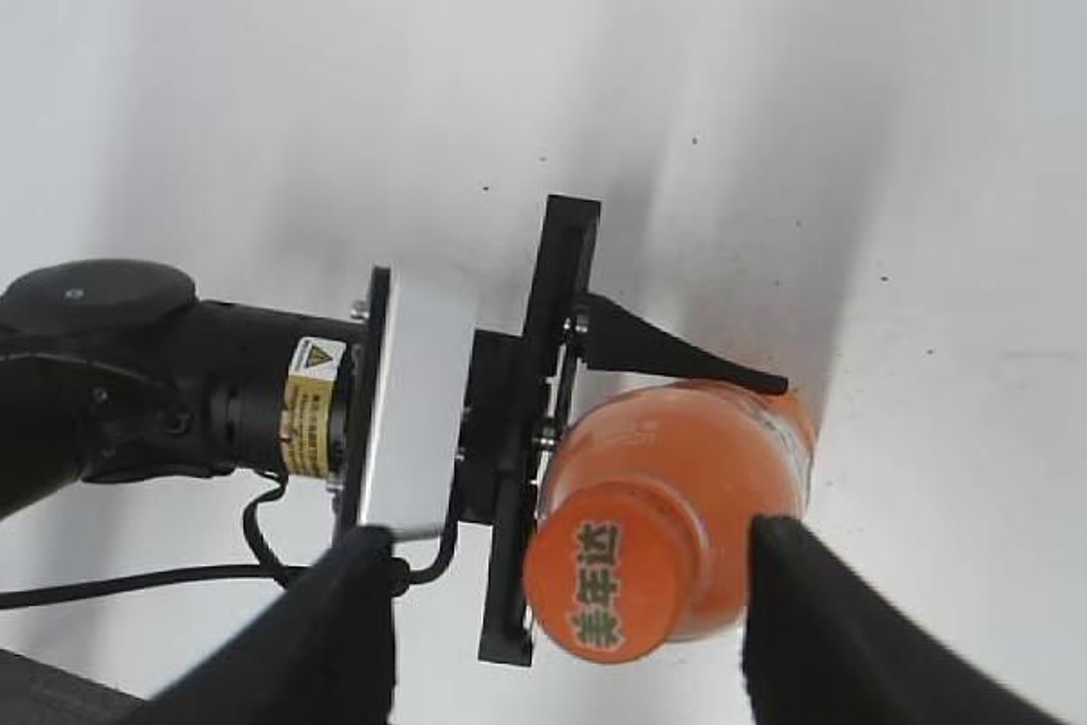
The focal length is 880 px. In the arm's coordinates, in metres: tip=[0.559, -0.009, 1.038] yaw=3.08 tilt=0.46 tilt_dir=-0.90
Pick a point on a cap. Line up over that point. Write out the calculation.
Cap: at (606, 579)
Where the gripper would land: (619, 539)
Offset right in the image: about -0.003 m
Offset up in the image: about -0.007 m
Image right, in the arm's axes = (cos(yaw), sin(yaw)) = (cos(3.08), sin(3.08)) = (-0.998, 0.062)
Image up, in the arm's axes = (-sin(yaw), cos(yaw)) = (-0.062, -0.998)
Move = offset right * image right + offset up * image up = -0.003 * (-0.998, 0.062) + (-0.007) * (-0.062, -0.998) = (0.003, 0.007) m
Target = tip + move = (0.559, -0.009) + (0.003, 0.007) = (0.562, -0.002) m
Length of the move = sqrt(0.003^2 + 0.007^2) = 0.008 m
Already lined up (within 0.02 m)? 0.008 < 0.02, so yes
